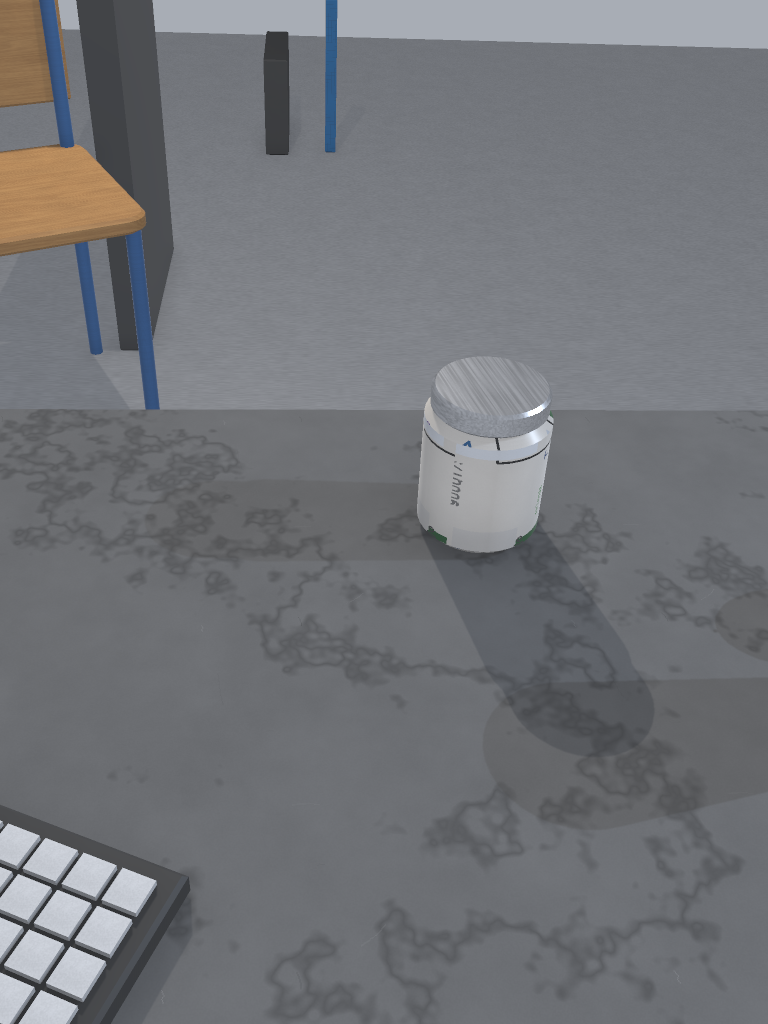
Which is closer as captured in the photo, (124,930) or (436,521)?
(124,930)

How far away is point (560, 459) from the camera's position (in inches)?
28.50

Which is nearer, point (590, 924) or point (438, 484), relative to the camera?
point (590, 924)

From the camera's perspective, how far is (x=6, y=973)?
0.406 metres

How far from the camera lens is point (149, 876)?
1.448 feet

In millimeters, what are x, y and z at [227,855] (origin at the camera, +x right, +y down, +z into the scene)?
(-69, 152, 467)

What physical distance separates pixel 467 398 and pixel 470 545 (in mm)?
92

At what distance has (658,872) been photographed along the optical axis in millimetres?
469

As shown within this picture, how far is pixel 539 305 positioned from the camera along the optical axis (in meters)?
2.629

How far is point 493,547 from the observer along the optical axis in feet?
2.070

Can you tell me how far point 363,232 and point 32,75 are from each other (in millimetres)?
1142

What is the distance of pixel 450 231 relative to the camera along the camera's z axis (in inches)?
117.09

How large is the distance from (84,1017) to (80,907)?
45 millimetres

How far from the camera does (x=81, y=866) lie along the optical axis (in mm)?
440

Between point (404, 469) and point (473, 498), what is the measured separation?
0.107 metres

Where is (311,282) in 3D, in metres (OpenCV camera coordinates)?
(-0.184, -0.584, 2.679)

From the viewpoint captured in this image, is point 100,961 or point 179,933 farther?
point 179,933
